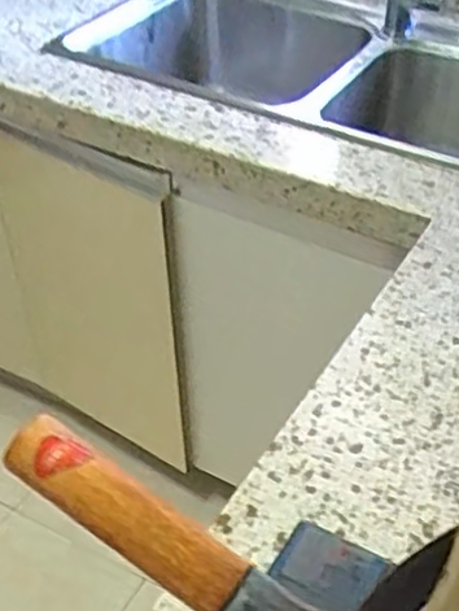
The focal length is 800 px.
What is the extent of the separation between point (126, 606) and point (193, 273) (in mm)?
631

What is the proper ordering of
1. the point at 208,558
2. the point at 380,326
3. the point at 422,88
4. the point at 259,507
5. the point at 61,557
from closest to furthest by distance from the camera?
the point at 208,558 → the point at 259,507 → the point at 380,326 → the point at 422,88 → the point at 61,557

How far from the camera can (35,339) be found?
1577 mm

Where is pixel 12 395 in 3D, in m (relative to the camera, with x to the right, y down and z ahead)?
(-0.450, 0.188, 1.728)

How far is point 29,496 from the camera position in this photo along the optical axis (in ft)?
5.059

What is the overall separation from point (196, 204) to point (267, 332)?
0.199 meters

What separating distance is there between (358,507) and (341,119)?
60.1 centimetres

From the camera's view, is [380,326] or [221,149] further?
[221,149]

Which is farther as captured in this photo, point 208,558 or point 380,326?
point 380,326

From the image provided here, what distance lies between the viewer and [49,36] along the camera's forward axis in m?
1.221

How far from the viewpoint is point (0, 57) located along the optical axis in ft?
3.852

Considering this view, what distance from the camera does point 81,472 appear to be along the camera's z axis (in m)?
0.367

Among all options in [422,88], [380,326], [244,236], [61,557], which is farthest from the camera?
[61,557]

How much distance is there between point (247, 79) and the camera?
1414 millimetres

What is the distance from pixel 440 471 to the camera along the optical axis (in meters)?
0.613

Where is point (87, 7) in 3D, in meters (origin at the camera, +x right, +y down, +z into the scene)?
(-0.222, -0.471, 1.308)

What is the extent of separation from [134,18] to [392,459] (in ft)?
3.234

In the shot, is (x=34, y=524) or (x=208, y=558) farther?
(x=34, y=524)

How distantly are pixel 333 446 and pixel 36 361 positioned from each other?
1071 mm

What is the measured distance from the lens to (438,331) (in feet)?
2.402

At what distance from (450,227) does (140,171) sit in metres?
0.422

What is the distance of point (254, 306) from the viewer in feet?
3.574

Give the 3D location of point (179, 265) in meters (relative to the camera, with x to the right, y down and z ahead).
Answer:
(-0.068, -0.055, 1.127)
